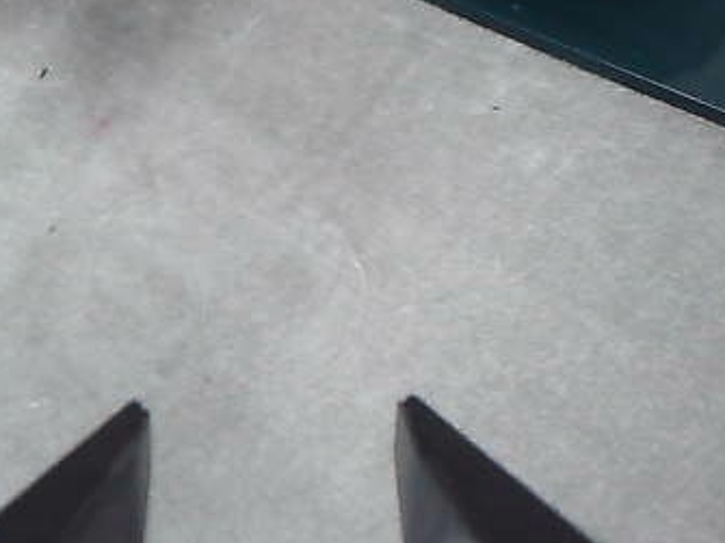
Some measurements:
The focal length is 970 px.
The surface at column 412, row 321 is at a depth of 338 millimeters.
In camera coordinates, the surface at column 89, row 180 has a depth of 389 millimeters.
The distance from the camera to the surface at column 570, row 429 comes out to 316 millimeters.
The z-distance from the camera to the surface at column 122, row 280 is 369 millimeters.
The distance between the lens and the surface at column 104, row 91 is 403 millimeters.
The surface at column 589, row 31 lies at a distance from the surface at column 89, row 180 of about 202 millimeters.
